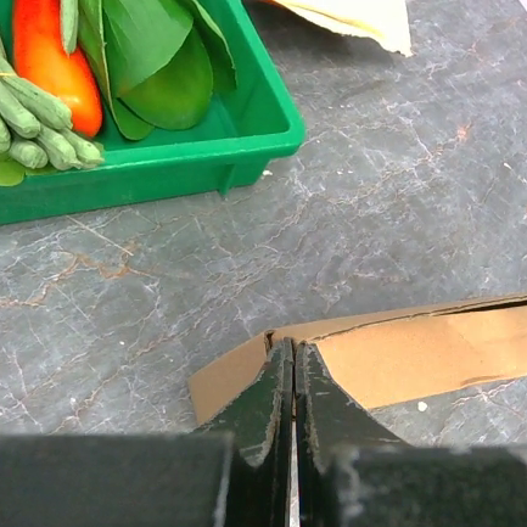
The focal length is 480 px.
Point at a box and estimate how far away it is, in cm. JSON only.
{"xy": [420, 352], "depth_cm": 17.3}
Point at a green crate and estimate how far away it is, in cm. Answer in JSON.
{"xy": [181, 158], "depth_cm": 26.3}
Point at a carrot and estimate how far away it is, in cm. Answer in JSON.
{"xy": [41, 61], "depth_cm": 27.6}
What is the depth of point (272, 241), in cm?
33.8
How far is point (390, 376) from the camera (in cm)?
16.7
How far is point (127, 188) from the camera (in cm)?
28.2
